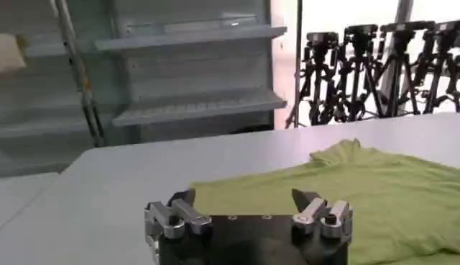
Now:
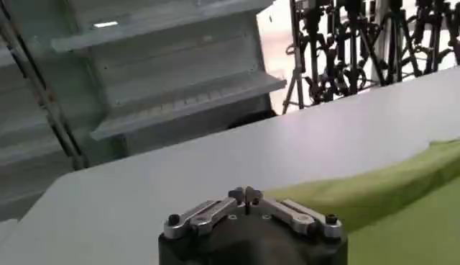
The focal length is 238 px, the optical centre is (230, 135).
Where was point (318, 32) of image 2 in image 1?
[324, 62]
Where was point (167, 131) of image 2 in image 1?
[178, 129]
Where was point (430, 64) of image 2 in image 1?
[428, 107]
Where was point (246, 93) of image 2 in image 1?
[249, 107]
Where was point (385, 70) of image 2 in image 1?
[385, 106]
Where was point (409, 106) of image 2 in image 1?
[362, 139]
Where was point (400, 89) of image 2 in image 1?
[364, 125]
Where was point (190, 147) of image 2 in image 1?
[188, 143]
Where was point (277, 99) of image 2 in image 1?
[280, 116]
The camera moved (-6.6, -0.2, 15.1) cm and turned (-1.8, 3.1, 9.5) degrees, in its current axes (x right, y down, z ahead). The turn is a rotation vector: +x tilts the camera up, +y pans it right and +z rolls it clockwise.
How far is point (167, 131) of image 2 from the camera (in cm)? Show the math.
Same point in image 1: (178, 129)
Lens distortion: small
Without the rotation = (178, 129) rotated by (1.8, -3.1, -9.5) degrees = (163, 131)
Shift in x = 163 - 167 = -4 px, too small to triangulate
Estimated depth ≈ 138.9 cm
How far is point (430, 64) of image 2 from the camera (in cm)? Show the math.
Same point in image 1: (428, 107)
Lens distortion: small
Without the rotation = (428, 107) rotated by (1.8, -3.1, -9.5) degrees = (401, 71)
Shift in x = 401 - 430 = -29 px
Pixels from centre = 401 - 230 = 171 px
Depth = (focal length * move right - pixels from centre * move ahead) / shift = (238 * (-6.6) - 171 * 15.1) / (-29) = (-1570.8 - 2582.1) / (-29) = -4152.9 / (-29) = 143.2 cm
